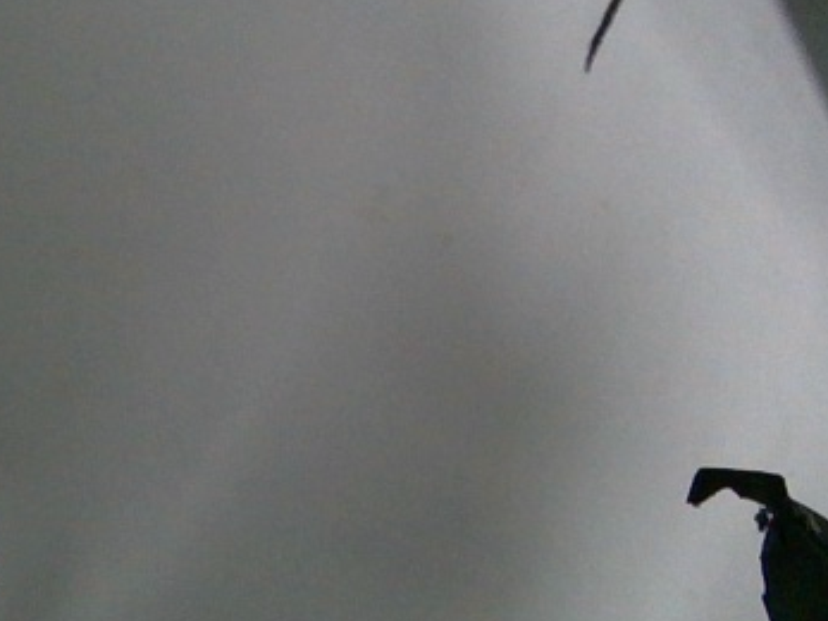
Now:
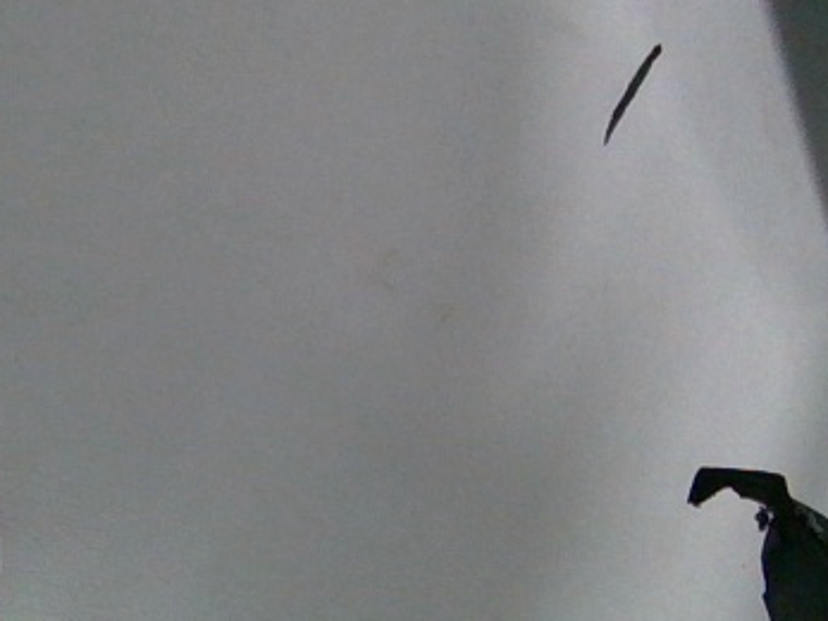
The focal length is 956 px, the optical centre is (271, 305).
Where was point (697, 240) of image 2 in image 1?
[696, 154]
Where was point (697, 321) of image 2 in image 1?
[707, 232]
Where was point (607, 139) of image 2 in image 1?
[588, 66]
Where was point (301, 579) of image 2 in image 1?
[337, 486]
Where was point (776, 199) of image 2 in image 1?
[777, 109]
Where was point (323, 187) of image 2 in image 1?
[316, 132]
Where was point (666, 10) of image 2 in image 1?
out of view
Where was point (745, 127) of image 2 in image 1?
[733, 42]
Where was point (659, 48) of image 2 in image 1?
out of view
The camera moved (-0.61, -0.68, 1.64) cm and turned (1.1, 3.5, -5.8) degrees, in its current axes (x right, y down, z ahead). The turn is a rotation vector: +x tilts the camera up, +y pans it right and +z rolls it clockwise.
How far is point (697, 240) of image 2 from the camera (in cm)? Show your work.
In image 1: (696, 154)
Lens distortion: small
Without the rotation = (696, 154) rotated by (-1.1, -3.5, 5.8) degrees = (639, 216)
Parallax in x = 639 - 697 = -58 px
Pixels from centre = 639 - 271 = 368 px
Depth = (focal length × move right - pixels from centre × move ahead) / parallax = (956 × (-0.61) - 368 × 1.64) / (-58) = (-583.16 - 603.52) / (-58) = -1186.68 / (-58) = 20.5 cm
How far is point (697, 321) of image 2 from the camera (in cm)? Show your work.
In image 1: (707, 232)
Lens distortion: small
Without the rotation = (707, 232) rotated by (-1.1, -3.5, 5.8) degrees = (642, 292)
Parallax in x = 642 - 697 = -55 px
Pixels from centre = 642 - 271 = 371 px
Depth = (focal length × move right - pixels from centre × move ahead) / parallax = (956 × (-0.61) - 371 × 1.64) / (-55) = (-583.16 - 608.44) / (-55) = -1191.6 / (-55) = 21.7 cm
